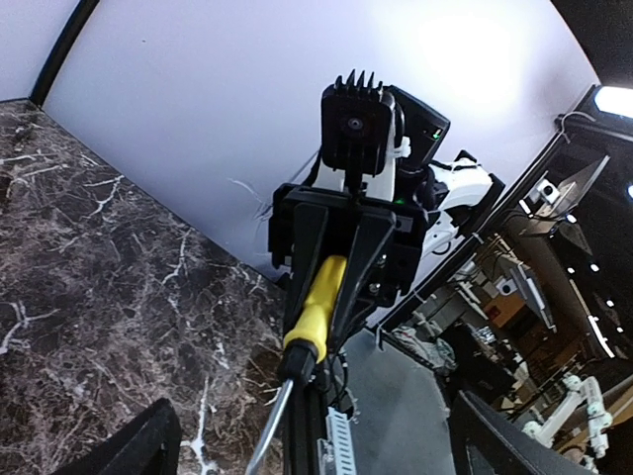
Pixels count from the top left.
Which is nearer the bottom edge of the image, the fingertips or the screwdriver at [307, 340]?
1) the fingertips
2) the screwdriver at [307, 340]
1)

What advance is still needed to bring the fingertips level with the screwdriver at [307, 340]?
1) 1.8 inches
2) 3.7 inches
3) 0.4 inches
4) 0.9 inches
1)

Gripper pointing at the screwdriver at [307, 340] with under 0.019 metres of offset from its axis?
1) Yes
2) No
1)

